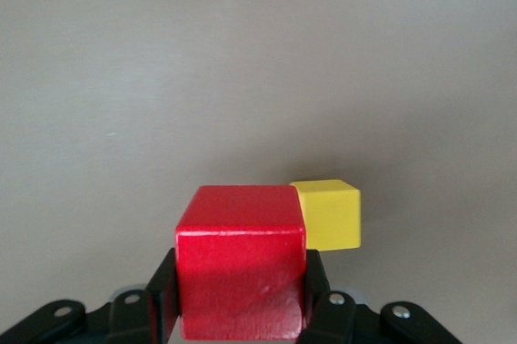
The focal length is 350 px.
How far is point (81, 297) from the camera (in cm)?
31.3
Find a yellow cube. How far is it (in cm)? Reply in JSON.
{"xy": [330, 202], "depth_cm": 27.3}
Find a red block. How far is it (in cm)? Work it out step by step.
Location: (241, 262)
Endpoints: (176, 263), (305, 262)
Span in the image = √((305 - 176)² + (263 - 262)²) = 129 px
True span ≈ 5.0 cm
Distance = focal length · true span / span in the image = 350 · 5.0 / 129 = 13.6 cm
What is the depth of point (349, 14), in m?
0.321
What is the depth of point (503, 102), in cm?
34.5
